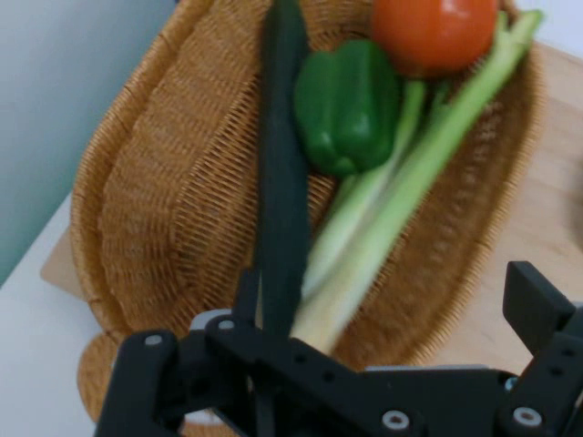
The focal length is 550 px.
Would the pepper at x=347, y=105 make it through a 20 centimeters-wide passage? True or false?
true
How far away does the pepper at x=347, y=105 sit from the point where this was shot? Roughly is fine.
approx. 36 centimeters
